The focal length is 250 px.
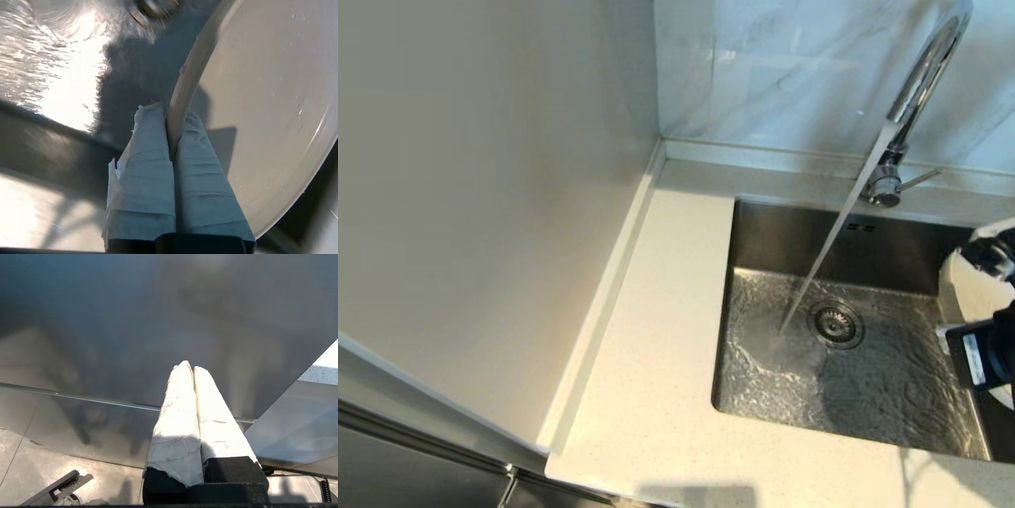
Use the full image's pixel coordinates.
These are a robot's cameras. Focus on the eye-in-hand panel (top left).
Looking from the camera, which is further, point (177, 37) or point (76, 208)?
point (177, 37)

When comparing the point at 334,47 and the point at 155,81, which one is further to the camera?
the point at 155,81

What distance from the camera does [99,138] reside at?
439 mm

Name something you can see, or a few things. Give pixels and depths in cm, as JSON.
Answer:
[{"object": "wet white dish", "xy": [282, 103], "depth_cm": 22.2}]

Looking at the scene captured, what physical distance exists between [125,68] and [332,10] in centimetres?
32.7

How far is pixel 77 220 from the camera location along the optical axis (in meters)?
0.239

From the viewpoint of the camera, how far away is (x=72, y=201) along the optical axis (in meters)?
0.235

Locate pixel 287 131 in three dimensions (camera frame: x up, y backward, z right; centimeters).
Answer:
(-0.4, -24.0, 10.7)

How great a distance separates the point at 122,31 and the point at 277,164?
1.106ft

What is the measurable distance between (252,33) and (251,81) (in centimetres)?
3.6

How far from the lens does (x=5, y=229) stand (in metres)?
0.217

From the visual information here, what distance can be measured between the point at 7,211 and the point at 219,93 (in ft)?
0.701

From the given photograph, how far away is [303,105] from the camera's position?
0.239 metres

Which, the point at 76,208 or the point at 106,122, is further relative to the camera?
the point at 106,122

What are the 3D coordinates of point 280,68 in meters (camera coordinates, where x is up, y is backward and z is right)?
(0.045, -0.202, 0.085)

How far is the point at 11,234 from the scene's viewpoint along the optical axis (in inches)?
8.65

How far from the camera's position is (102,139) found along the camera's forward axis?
44.0 centimetres

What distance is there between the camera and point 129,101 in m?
0.460
